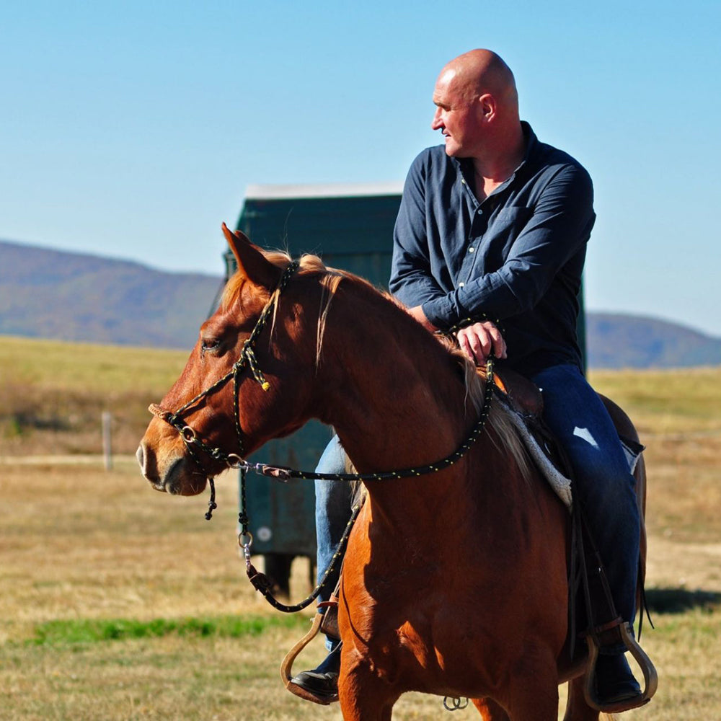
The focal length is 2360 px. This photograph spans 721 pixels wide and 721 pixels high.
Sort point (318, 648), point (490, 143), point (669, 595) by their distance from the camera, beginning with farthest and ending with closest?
1. point (669, 595)
2. point (318, 648)
3. point (490, 143)

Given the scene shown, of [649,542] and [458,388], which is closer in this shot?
[458,388]

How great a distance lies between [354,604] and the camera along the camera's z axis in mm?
8047

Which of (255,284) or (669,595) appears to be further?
(669,595)

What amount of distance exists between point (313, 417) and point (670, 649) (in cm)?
1121

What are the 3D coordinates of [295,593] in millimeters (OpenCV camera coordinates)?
(-672, 2421, 24547)

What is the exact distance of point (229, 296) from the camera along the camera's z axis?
7.38 m

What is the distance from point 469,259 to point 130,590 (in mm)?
15956

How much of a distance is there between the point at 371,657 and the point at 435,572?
0.47 m

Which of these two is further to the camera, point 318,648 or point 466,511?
point 318,648

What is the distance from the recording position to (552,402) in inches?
349

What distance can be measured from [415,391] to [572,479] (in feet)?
4.08

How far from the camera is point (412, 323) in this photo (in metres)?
7.82

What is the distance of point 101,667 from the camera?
17391mm

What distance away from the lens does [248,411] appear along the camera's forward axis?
718cm

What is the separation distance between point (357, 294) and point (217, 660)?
10.6 m

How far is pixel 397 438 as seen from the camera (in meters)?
7.52

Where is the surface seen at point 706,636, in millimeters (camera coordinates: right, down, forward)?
(2831, 2254, 19266)

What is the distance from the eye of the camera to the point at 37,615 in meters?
21.9

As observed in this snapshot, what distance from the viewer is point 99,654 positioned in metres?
18.4

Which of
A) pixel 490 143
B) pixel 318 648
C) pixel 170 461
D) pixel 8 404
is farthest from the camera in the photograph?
pixel 8 404

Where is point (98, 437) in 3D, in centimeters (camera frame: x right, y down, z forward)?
(-775, 227, 6969)

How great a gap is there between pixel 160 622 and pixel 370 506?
41.6 ft
